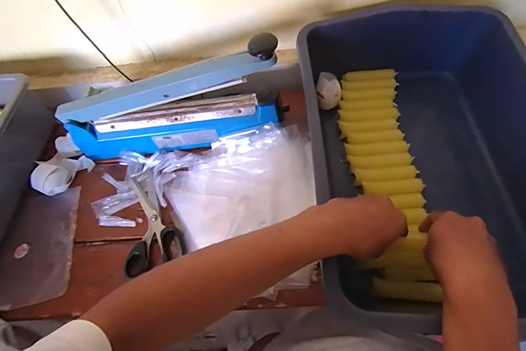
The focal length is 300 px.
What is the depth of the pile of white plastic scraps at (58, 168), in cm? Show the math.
Opposite edges: (33, 189), (79, 148)
True size ≈ 11.9 cm
Apparent size = √((79 − 33)² + (189 − 148)²) = 62 px
Depth = focal length × true size ÷ apparent size = 300 × 11.9 ÷ 62 = 57.6 cm
